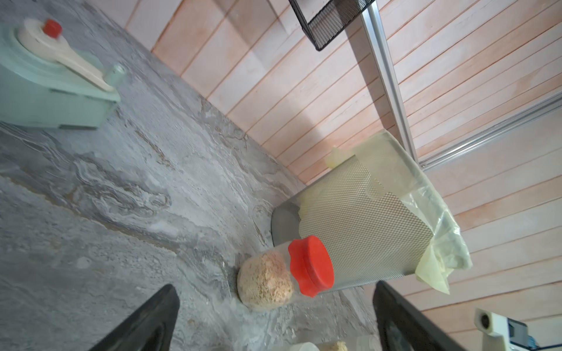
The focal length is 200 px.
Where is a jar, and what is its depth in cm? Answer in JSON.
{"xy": [284, 275], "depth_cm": 24.9}
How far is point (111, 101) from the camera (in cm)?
20.8
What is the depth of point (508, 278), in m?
0.592
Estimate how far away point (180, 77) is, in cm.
41.4
